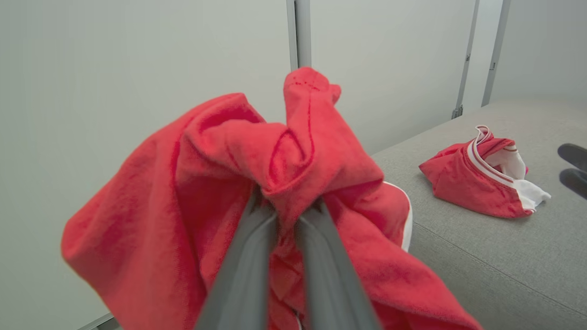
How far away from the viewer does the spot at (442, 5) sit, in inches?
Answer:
about 40.5 in
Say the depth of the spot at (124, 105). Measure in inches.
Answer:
about 20.4 in
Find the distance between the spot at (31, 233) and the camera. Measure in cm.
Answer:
about 49.5 cm
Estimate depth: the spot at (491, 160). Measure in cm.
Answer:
about 46.1 cm
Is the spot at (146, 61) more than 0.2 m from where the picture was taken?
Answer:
yes
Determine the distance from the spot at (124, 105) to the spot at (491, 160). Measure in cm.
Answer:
about 70.7 cm
